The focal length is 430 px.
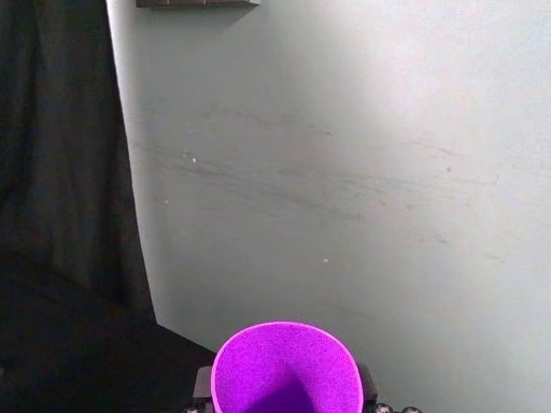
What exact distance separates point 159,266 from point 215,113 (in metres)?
0.437

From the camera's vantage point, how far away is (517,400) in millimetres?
692

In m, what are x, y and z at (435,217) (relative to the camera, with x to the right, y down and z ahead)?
(0.251, 0.019, 0.681)

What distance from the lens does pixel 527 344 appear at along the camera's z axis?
0.660 metres

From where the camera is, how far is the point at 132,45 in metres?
0.908

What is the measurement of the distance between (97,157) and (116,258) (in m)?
0.231

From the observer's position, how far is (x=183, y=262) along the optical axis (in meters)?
1.012

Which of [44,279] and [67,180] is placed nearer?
[44,279]

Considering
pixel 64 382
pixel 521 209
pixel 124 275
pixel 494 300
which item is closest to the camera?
pixel 64 382

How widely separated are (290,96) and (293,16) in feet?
0.417

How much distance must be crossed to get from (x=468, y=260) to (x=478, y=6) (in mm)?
362

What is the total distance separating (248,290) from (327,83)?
46.9 centimetres

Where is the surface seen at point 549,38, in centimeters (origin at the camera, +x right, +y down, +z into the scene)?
(34.1, -21.0, 55.4)

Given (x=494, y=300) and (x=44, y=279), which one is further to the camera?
(x=44, y=279)

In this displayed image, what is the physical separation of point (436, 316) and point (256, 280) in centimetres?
36.4

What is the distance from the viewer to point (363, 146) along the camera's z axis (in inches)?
27.96

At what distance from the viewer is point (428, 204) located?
2.234 feet

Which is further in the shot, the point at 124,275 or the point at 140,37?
the point at 124,275

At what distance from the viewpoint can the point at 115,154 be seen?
35.09 inches

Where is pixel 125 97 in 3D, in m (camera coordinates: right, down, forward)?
(-0.342, -0.248, 0.958)

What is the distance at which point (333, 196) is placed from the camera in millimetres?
762

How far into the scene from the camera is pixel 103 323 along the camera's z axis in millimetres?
632

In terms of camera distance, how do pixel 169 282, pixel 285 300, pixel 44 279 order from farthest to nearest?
pixel 169 282
pixel 285 300
pixel 44 279
